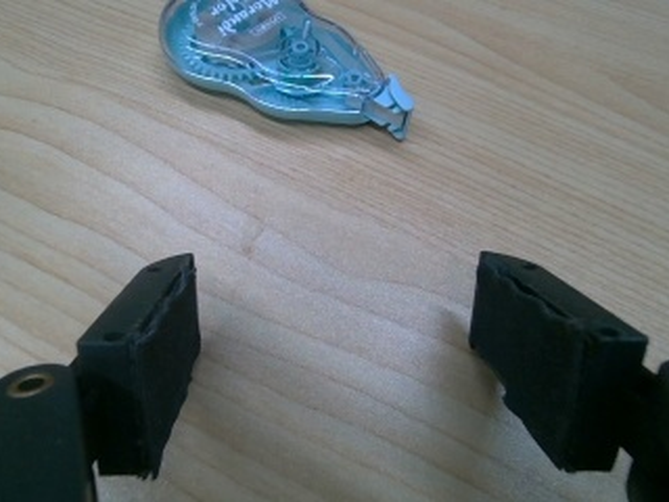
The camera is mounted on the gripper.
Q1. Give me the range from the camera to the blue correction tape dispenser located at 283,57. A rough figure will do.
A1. Around 14 centimeters.

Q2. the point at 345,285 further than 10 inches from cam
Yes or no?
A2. No

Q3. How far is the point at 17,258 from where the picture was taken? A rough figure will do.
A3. Roughly 11 centimeters.

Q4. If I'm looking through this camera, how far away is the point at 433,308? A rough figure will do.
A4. Maybe 11 centimeters.

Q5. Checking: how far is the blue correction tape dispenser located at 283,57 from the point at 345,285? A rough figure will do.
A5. Around 8 centimeters, point to point.

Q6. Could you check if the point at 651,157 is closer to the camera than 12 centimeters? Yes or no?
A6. No

